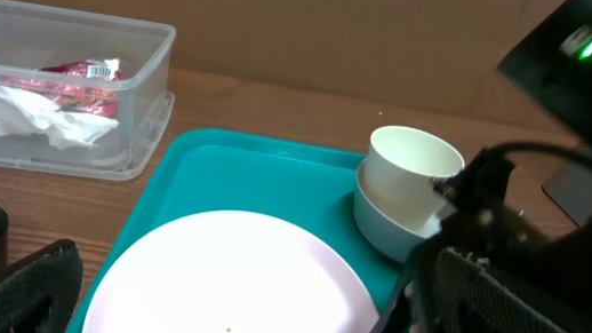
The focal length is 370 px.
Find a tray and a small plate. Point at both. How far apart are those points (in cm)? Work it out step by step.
Tray: at (228, 169), depth ≈ 39.4 cm
Small plate: at (228, 271), depth ≈ 27.4 cm
Gap across the image ≈ 6.3 cm
Depth gap = 39.4 - 27.4 = 12.0 cm
Distance = sqrt(gap across the image^2 + depth gap^2) = sqrt(6.3^2 + 12.0^2) = 13.6 cm
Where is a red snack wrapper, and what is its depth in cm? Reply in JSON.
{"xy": [80, 98], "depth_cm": 32.1}
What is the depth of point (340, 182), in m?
0.40
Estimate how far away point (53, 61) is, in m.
0.46
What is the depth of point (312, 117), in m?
0.54
